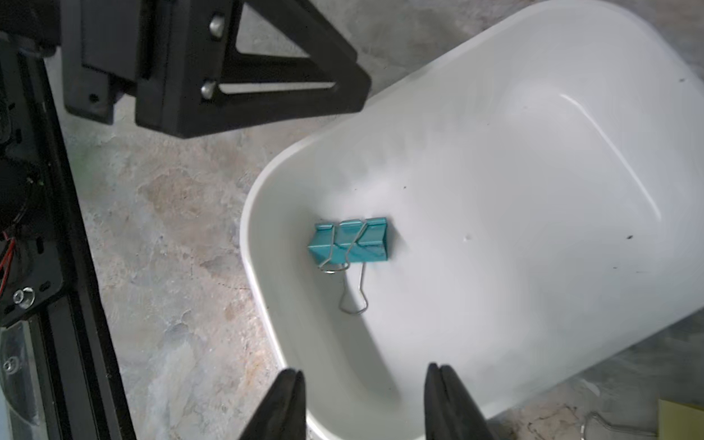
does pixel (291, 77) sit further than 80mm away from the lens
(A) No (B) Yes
(B) Yes

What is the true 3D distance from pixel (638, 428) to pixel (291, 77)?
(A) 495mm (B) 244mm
(B) 244mm

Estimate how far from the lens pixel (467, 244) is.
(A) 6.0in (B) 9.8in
(B) 9.8in

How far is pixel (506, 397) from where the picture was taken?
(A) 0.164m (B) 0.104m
(A) 0.164m

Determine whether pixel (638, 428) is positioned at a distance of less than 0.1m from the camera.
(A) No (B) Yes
(A) No

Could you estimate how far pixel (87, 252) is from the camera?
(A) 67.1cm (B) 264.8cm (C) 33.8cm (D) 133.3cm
(C) 33.8cm

